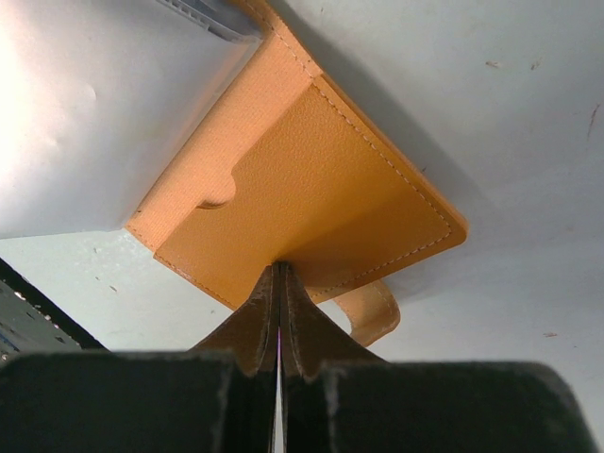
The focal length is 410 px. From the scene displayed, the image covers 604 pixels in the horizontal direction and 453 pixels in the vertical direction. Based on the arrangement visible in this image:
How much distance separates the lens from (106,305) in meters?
0.21

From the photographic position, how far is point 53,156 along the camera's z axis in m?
0.10

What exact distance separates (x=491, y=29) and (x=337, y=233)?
66mm

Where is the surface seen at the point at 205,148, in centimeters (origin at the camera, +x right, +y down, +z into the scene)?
(-3.0, -2.4, 12.3)

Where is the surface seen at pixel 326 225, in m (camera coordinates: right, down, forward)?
(0.007, 0.000, 0.127)

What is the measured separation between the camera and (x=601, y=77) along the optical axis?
0.296 ft

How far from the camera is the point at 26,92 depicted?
8.9cm

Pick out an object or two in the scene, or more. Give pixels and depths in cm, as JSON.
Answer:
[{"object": "small loop strap", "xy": [371, 316], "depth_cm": 14.7}]

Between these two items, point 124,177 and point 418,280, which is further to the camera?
point 418,280

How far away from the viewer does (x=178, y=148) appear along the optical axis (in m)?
0.12

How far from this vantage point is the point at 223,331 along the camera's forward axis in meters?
0.09

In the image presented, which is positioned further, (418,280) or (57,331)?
(57,331)

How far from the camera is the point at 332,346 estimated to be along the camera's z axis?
0.08 metres

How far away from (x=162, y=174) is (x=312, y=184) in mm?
52

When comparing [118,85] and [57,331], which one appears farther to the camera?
[57,331]

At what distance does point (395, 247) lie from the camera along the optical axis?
0.406 ft

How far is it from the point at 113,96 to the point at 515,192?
106 millimetres

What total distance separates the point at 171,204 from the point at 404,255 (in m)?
0.08
